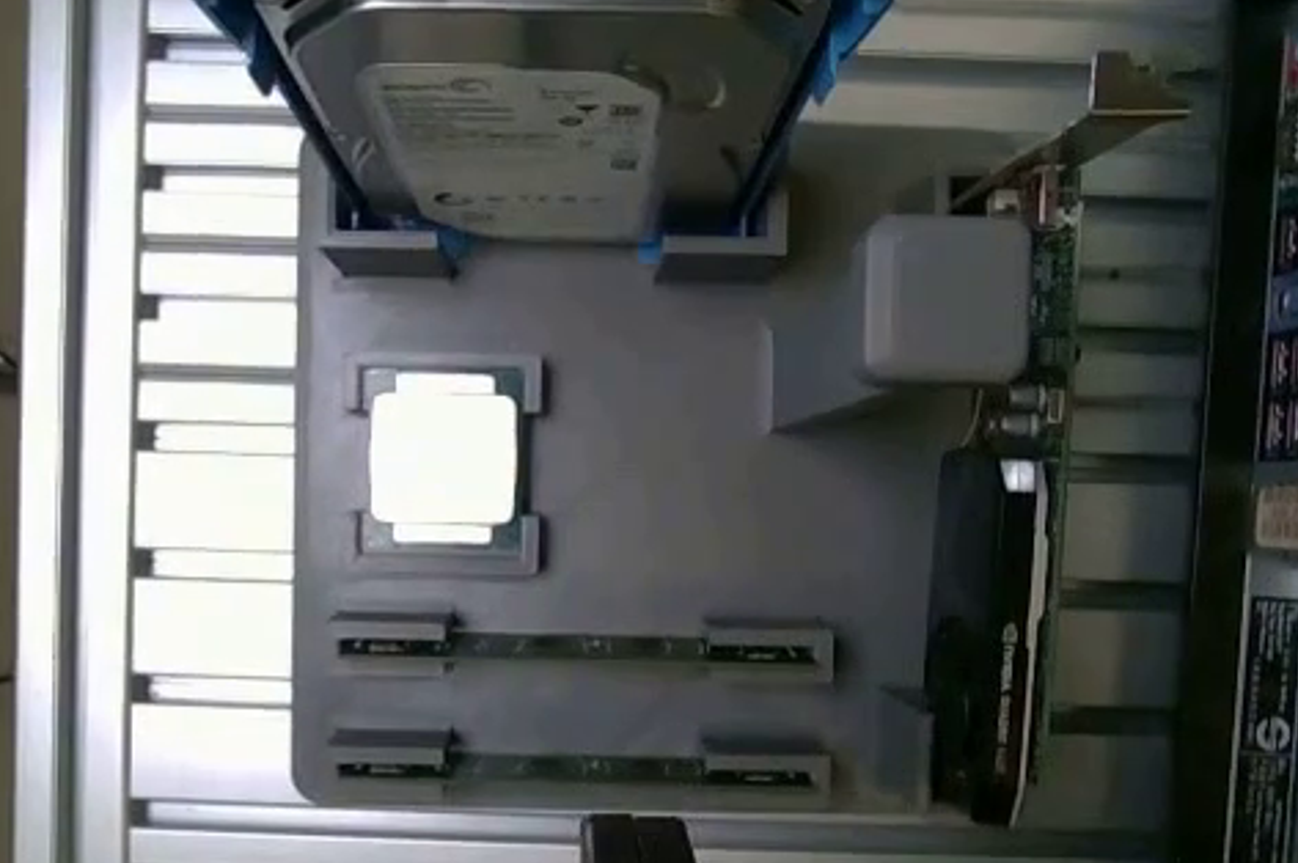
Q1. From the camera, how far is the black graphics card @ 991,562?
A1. 0.257 meters

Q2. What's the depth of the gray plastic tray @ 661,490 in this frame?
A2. 0.324 meters

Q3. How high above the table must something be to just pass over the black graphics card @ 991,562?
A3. 0.082 meters

